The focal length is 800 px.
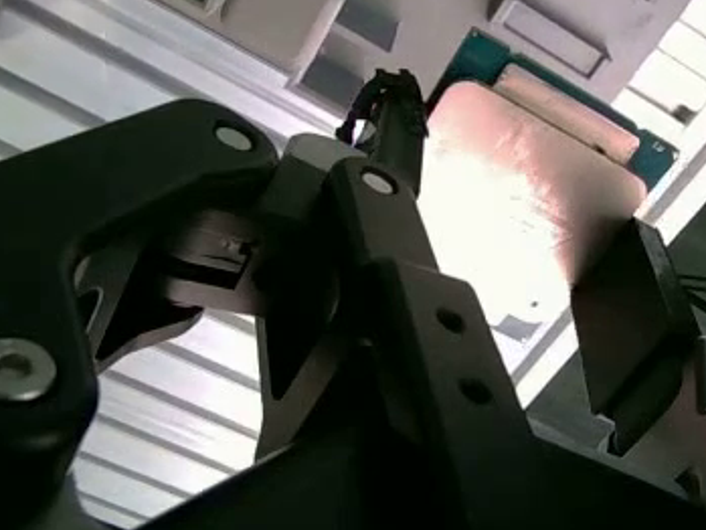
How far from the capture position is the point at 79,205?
87 millimetres

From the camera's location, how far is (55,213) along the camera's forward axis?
8.5 cm

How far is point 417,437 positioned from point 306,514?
1.2 cm

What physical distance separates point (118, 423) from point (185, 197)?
0.479 meters

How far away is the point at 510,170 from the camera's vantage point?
142 mm

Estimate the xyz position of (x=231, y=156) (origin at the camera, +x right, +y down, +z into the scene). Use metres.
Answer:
(-0.015, -0.014, 0.104)

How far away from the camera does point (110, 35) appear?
39.7 cm

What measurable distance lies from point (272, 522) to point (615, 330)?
0.088m

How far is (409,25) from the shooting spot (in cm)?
36.7

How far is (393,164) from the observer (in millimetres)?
123

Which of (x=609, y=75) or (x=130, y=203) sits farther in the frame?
(x=609, y=75)

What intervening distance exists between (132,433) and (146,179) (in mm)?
484

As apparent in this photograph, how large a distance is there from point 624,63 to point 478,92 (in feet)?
0.848

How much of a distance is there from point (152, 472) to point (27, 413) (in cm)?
52.8

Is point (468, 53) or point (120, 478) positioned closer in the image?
point (468, 53)

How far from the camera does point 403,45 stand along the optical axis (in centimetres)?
37.3

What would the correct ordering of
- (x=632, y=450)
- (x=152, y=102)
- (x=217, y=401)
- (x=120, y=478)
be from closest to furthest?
(x=632, y=450)
(x=152, y=102)
(x=217, y=401)
(x=120, y=478)

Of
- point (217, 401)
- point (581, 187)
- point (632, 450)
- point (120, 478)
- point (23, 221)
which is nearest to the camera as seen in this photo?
point (23, 221)

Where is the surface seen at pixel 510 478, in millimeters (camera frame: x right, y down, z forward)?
(14, 19, 71)

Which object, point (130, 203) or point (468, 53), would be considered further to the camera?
point (468, 53)

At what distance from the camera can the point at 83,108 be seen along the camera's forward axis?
0.421 m

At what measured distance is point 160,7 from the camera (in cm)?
38.6

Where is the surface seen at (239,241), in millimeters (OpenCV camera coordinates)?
(-14, -3, 107)
